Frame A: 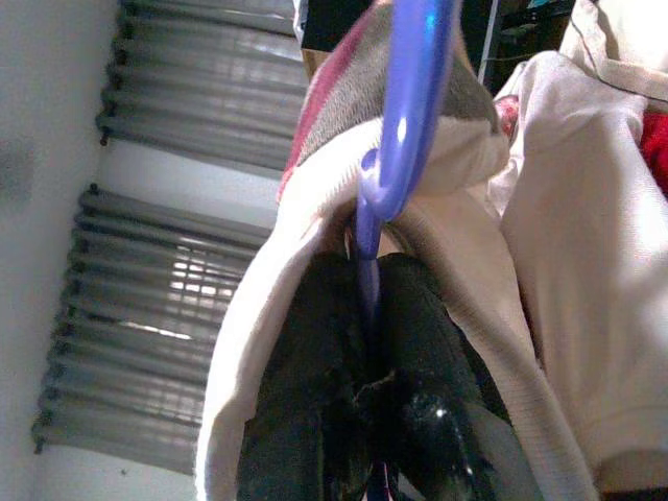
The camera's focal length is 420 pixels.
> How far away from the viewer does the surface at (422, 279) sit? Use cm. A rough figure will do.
8
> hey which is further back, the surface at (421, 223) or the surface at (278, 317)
surface at (421, 223)
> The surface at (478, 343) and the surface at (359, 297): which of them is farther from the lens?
surface at (478, 343)
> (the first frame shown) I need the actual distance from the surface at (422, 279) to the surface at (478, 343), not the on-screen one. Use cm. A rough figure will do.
3
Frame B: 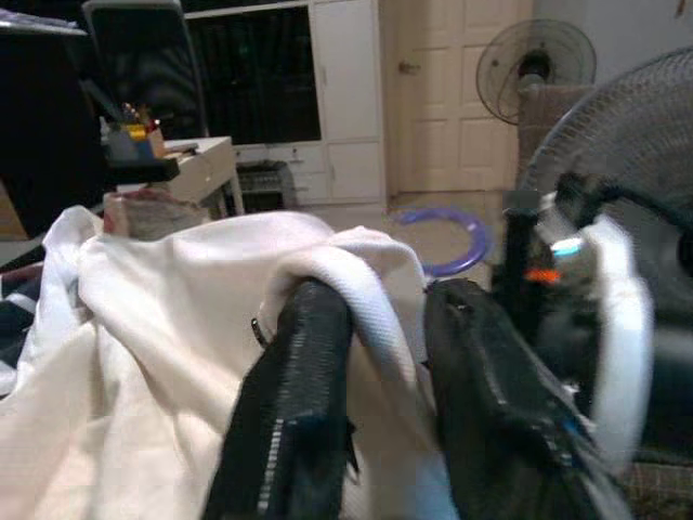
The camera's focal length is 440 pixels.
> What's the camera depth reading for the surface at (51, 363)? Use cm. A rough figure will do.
21
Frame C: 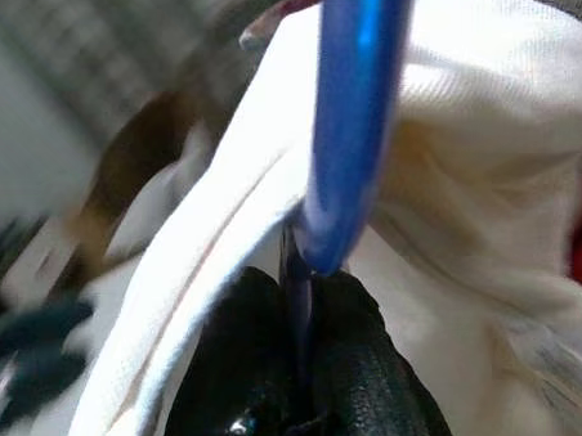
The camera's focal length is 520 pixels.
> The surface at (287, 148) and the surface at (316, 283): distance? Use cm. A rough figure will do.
2
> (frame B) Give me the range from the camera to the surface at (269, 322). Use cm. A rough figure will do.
10
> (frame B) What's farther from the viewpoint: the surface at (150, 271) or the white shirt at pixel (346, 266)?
surface at (150, 271)
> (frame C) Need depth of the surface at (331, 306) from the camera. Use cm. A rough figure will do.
8
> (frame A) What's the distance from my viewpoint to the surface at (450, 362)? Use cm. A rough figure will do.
6
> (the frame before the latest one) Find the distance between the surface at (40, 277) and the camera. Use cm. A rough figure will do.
28
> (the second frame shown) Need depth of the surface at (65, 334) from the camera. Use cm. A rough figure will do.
24
